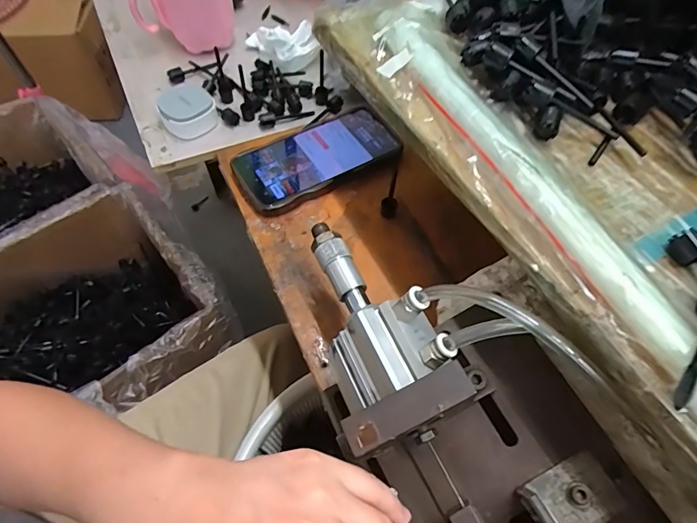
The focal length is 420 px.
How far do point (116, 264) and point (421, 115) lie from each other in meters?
0.735

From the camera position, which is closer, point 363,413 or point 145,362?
point 363,413

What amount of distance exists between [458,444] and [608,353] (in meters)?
0.112

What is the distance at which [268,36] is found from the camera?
1.592ft

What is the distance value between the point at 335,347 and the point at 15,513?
1.057 feet

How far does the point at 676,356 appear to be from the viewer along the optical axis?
7.17 inches

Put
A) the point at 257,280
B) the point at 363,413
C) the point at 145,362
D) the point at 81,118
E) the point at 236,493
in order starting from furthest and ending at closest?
the point at 257,280, the point at 81,118, the point at 145,362, the point at 363,413, the point at 236,493

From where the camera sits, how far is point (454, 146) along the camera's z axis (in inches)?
10.41

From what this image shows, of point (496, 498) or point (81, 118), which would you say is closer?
point (496, 498)

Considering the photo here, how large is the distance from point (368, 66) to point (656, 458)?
1.031ft

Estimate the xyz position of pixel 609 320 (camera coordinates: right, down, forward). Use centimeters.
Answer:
(12.4, 2.8, 20.0)

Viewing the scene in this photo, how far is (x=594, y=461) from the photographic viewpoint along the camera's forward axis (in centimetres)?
24.3

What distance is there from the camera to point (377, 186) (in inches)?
16.24

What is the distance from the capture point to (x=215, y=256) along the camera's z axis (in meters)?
1.334

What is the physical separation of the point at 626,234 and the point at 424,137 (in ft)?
0.427

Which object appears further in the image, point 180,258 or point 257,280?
point 257,280

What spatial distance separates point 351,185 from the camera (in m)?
0.414

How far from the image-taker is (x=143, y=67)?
0.516 metres

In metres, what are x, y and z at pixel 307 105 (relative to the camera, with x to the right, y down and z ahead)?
(-0.047, -0.177, 0.480)

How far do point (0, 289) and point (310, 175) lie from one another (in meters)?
0.634

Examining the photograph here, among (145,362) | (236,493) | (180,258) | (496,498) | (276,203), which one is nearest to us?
(236,493)

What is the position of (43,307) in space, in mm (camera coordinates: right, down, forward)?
(-555, 84, 765)

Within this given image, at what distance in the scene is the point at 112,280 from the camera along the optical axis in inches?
32.50
